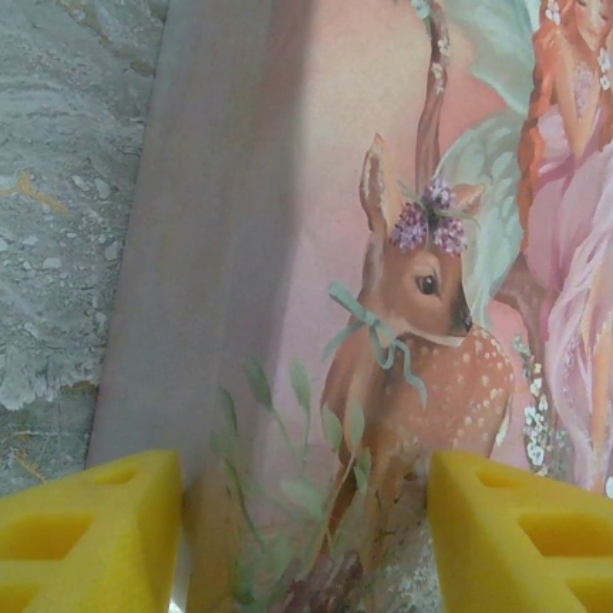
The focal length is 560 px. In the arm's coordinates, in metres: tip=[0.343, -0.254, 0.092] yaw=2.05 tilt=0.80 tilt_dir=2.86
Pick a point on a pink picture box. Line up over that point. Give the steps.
Pink picture box: at (433, 215)
Spot straight below the gripper: (304, 482)
Error right in the image ≈ 0.017 m
Error up in the image ≈ 0.044 m
Image right, in the arm's axes = (cos(yaw), sin(yaw)) = (cos(2.05), sin(2.05)) = (-0.461, 0.887)
Image up, in the arm's axes = (-sin(yaw), cos(yaw)) = (-0.887, -0.461)
Move = error right * image right + error up * image up = 0.017 * (-0.461, 0.887) + 0.044 * (-0.887, -0.461) = (-0.047, -0.005) m
Target = tip + move = (0.343, -0.254) + (-0.047, -0.005) = (0.296, -0.259) m
Distance to move = sqrt((-0.047)^2 + (-0.005)^2) = 0.047 m
Lined up before the move (within 0.02 m)? 0.047 >= 0.02, so no
